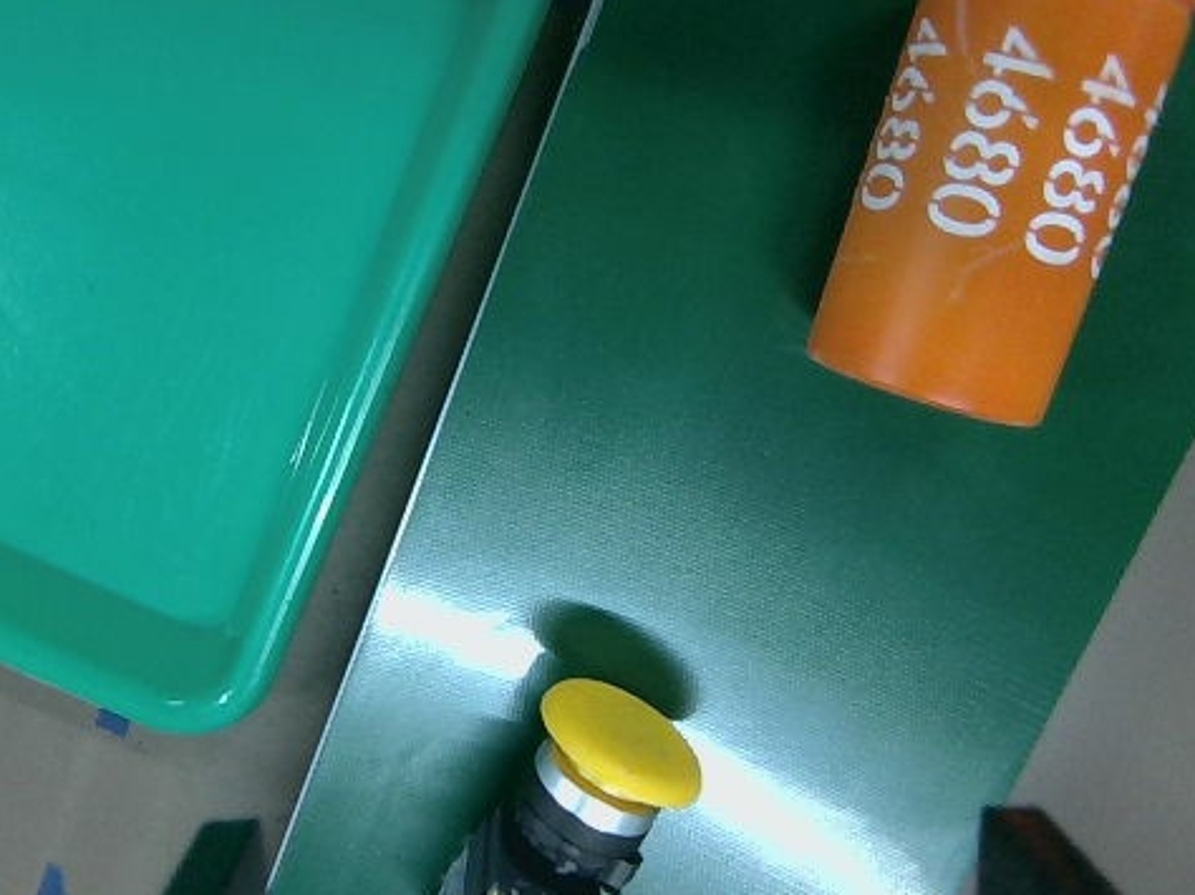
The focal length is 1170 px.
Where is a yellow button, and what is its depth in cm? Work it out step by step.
Position in the image: (618, 744)
Endpoints: (542, 706), (700, 785)
Size in the image = √((700 − 542)² + (785 − 706)²) = 177 px
True size ≈ 3.8 cm
Depth = focal length × true size ÷ size in the image = 1170 × 3.8 ÷ 177 = 25.1 cm
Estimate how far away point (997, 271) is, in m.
0.197
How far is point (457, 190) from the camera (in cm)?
28.5
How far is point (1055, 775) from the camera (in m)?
0.334
